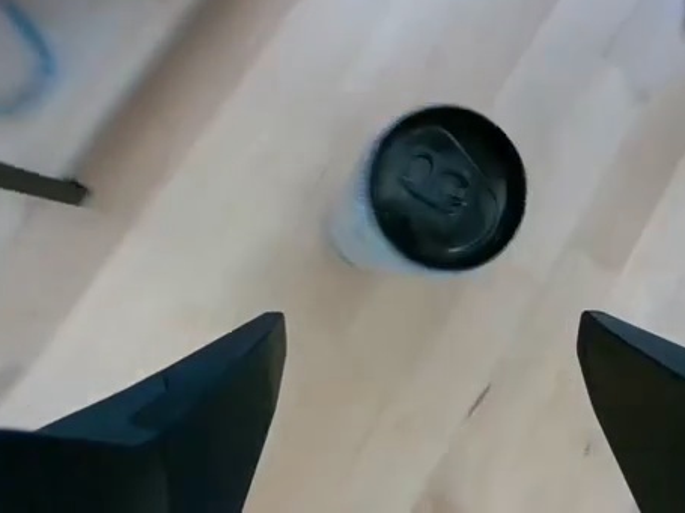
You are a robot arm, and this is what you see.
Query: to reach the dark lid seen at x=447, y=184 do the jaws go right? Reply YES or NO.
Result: YES.
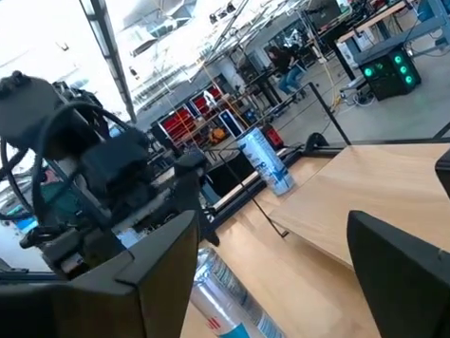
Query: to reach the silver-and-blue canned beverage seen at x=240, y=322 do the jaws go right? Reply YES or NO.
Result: NO.
